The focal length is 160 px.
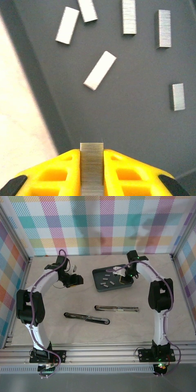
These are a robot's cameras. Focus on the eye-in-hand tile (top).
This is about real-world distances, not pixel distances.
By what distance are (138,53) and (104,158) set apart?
11.5 centimetres

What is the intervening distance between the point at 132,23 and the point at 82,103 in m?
0.089

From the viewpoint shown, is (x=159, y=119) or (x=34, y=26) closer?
(x=34, y=26)

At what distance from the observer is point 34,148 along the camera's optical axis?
0.153 meters

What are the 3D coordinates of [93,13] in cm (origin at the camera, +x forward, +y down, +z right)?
(14.6, -7.7, -0.4)

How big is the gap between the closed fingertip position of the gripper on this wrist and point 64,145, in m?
0.068

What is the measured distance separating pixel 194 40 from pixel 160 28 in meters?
0.041

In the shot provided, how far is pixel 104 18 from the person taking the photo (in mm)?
154

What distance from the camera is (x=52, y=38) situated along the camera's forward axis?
5.79 inches

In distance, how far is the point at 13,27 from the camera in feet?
0.467

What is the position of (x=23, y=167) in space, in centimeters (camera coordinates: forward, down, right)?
(15.2, 6.8, -7.3)

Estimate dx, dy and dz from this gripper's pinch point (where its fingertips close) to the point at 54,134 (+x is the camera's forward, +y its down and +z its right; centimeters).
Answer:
(5.9, 0.0, -3.9)

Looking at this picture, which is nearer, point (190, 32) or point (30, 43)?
point (30, 43)

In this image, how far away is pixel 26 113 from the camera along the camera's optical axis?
15.0cm

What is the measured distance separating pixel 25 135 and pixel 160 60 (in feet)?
0.501

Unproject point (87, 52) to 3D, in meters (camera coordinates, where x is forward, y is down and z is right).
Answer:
(0.152, -0.044, -0.010)

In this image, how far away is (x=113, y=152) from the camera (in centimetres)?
8.4

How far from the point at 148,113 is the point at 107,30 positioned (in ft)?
0.302

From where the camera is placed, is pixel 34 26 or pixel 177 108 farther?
pixel 177 108

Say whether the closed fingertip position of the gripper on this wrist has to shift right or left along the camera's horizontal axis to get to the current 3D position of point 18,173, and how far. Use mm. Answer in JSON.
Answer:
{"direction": "left", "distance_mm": 29}

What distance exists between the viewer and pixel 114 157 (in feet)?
0.265

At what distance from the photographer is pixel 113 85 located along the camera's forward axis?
158mm

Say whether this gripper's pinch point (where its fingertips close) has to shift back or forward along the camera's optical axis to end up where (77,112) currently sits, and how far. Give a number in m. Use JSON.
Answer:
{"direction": "forward", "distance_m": 0.061}

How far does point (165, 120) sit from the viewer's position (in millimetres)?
168

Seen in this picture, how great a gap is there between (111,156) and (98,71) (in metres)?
0.086
